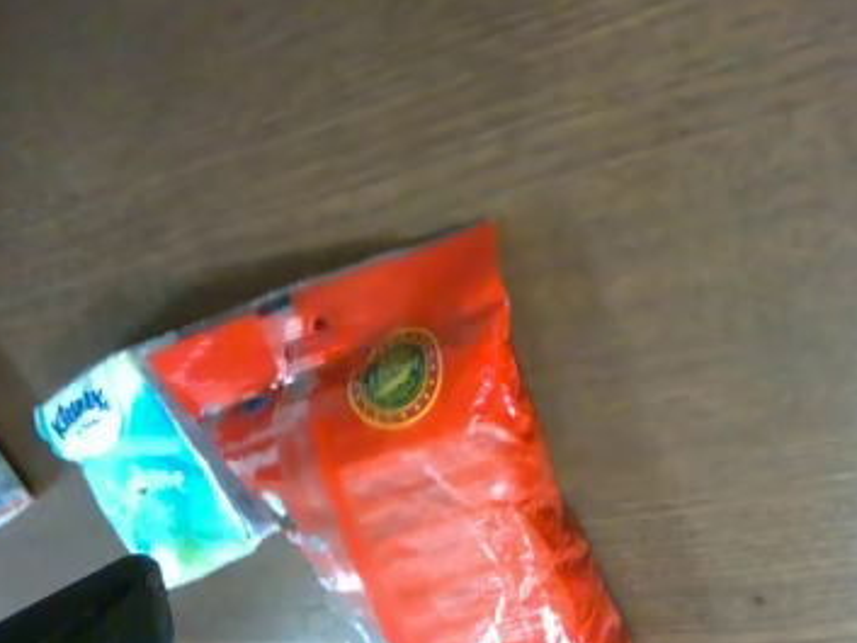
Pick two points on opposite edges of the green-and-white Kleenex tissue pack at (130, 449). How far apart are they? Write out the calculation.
True size: about 7.3 cm
Opposite edges: (74, 381), (225, 564)
Size in pixels = sqrt((225 - 74)^2 + (564 - 381)^2) = 237 px
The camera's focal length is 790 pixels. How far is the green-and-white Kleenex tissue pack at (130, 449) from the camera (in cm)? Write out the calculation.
Depth = focal length * true size / size in pixels = 790 * 7.3 / 237 = 24.3 cm
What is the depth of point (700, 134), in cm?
19.9
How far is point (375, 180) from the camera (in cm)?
22.7
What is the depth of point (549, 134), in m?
0.209
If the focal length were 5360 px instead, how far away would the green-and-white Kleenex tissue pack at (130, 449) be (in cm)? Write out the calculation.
Depth = focal length * true size / size in pixels = 5360 * 7.3 / 237 = 165.1 cm
